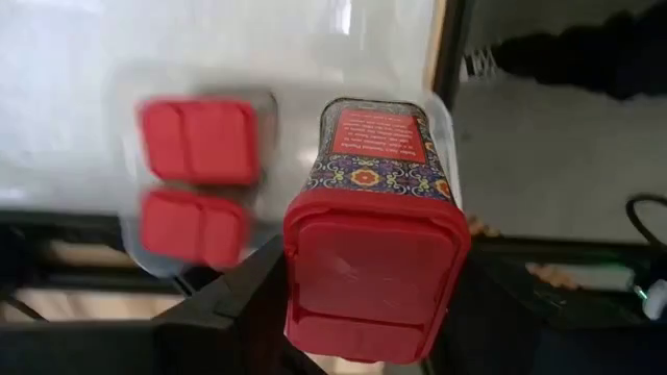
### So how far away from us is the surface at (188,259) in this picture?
22.7 cm.

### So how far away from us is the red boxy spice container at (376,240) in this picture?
8.4 cm.

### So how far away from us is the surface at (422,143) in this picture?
12.2 cm.

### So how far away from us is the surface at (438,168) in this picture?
10.7 cm.

